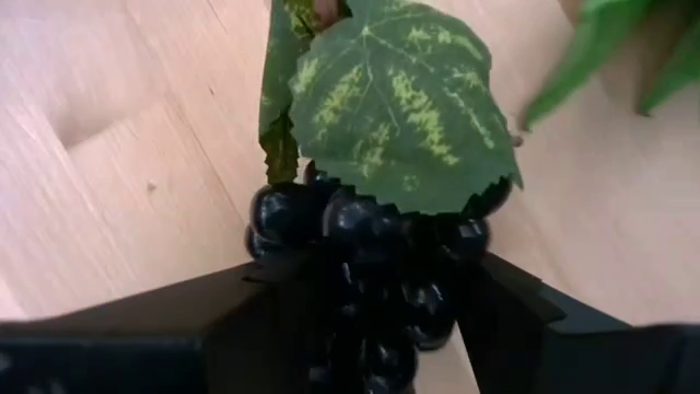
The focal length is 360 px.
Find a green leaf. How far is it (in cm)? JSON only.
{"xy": [399, 120], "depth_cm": 7.1}
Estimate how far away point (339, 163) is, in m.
0.077
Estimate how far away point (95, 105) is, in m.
0.133
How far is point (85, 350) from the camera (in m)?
0.037
